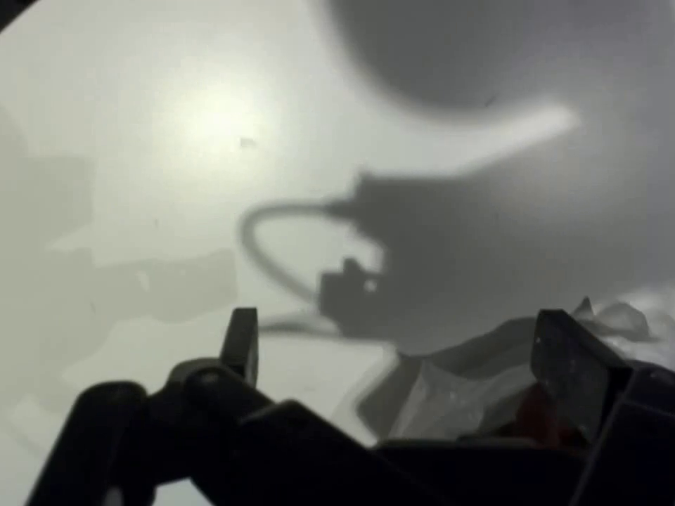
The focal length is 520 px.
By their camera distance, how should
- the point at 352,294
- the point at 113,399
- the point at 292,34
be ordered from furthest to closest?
the point at 352,294
the point at 292,34
the point at 113,399

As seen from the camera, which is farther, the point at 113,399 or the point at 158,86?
the point at 158,86

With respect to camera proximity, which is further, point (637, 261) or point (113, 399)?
point (637, 261)

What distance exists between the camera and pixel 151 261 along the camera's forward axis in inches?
15.02

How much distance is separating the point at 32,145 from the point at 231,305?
186 millimetres

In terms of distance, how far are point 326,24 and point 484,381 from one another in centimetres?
26.8

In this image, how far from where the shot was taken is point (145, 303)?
38.8 centimetres

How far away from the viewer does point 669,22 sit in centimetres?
36.5

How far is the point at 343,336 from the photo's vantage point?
15.77 inches

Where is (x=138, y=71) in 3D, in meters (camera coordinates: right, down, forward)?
(-0.140, -0.128, 0.354)

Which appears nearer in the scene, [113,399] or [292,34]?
[113,399]

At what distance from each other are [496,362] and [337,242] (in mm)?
153

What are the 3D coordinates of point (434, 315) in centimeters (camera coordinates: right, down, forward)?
(7.3, 4.8, 40.1)

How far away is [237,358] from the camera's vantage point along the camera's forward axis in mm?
126

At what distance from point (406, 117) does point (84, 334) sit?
295 millimetres

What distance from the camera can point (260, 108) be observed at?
363 millimetres

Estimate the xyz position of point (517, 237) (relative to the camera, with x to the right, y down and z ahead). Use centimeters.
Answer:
(13.2, -1.1, 39.2)

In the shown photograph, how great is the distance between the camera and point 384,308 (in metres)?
0.40

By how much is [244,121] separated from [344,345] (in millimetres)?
184

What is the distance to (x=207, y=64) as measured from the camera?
1.166 feet

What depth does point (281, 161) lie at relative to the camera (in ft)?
1.22

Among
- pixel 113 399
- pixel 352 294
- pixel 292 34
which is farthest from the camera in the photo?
pixel 352 294

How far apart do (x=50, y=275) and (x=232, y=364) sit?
1.051 ft
